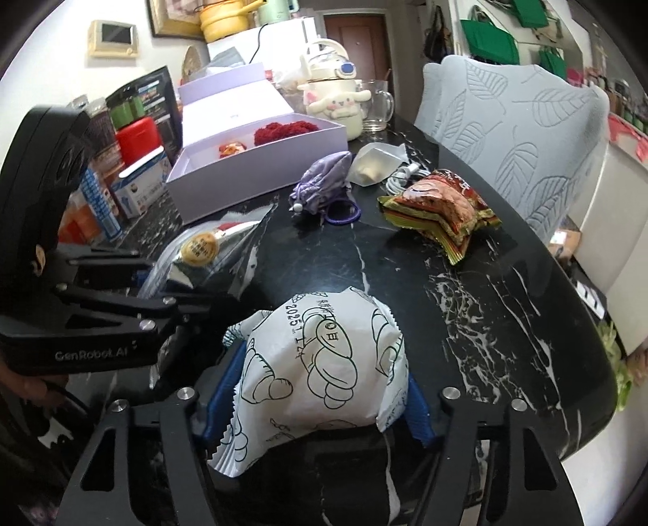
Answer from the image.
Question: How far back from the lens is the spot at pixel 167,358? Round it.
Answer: around 13 cm

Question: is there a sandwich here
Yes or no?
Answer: no

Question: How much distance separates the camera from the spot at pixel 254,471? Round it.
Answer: around 9 cm

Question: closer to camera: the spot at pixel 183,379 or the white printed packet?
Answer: the white printed packet

